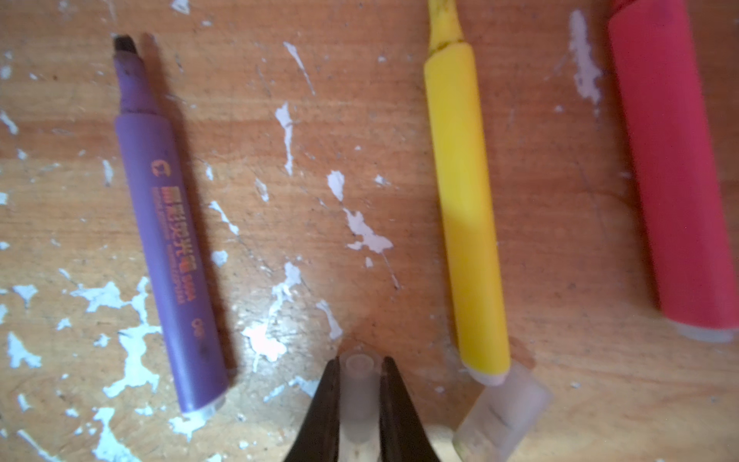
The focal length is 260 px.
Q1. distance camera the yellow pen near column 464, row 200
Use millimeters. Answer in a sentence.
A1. Judging by eye, the yellow pen near column 464, row 200 is 79 millimeters from the camera.

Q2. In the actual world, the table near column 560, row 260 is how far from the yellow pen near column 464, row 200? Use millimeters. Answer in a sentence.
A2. The segment joining the table near column 560, row 260 and the yellow pen near column 464, row 200 has a length of 44 millimeters.

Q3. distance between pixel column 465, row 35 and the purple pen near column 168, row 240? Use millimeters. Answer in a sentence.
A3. From pixel column 465, row 35 to the purple pen near column 168, row 240 it is 117 millimeters.

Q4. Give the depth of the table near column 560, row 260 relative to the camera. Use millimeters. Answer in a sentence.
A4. The image puts the table near column 560, row 260 at a depth of 90 millimeters.

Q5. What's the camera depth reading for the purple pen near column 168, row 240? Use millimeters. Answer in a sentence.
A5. The z-distance from the camera to the purple pen near column 168, row 240 is 85 millimeters.

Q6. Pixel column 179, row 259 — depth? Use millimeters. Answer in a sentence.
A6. The estimated depth of pixel column 179, row 259 from the camera is 86 millimeters.

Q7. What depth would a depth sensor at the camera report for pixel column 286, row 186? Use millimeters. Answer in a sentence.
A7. The estimated depth of pixel column 286, row 186 from the camera is 94 millimeters.

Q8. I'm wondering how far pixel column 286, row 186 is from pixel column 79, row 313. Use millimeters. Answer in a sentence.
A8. A straight line from pixel column 79, row 313 to pixel column 286, row 186 would be 97 millimeters long.

